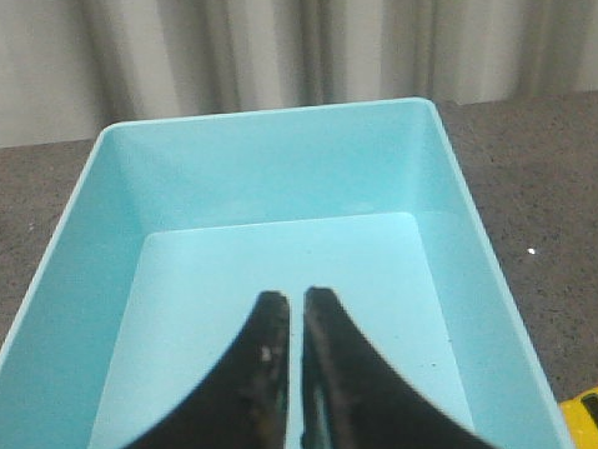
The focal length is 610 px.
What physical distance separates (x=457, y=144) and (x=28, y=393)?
16.80 inches

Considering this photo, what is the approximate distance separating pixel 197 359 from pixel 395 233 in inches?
6.97

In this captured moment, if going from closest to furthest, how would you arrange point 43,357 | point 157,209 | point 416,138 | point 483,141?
point 43,357
point 416,138
point 157,209
point 483,141

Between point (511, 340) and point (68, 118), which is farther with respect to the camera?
point (68, 118)

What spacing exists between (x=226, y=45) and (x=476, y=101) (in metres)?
0.265

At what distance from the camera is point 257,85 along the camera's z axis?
61.7cm

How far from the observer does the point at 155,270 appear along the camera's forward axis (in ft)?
1.527

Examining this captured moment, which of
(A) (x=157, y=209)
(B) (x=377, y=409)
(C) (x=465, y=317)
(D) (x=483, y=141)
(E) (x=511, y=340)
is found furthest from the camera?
(D) (x=483, y=141)

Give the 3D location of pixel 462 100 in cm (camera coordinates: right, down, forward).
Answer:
(17.2, -13.0, 64.2)

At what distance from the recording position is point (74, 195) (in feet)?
1.242

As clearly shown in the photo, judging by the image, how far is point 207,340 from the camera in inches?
16.21

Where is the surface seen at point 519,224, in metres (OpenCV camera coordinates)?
(0.174, 0.000, 0.489)

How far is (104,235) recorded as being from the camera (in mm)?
411

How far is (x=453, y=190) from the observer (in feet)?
1.208

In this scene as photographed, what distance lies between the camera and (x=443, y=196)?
39.3cm

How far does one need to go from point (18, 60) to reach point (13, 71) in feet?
0.046

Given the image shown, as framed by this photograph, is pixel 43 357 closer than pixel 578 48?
Yes

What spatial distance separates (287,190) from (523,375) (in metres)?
0.249

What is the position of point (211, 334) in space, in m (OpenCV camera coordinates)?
(-0.058, 0.073, 0.416)

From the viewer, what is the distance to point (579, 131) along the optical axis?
1.915 ft

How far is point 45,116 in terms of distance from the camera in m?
0.606

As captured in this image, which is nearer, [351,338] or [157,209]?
[351,338]

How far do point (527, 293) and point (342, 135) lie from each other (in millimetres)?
169
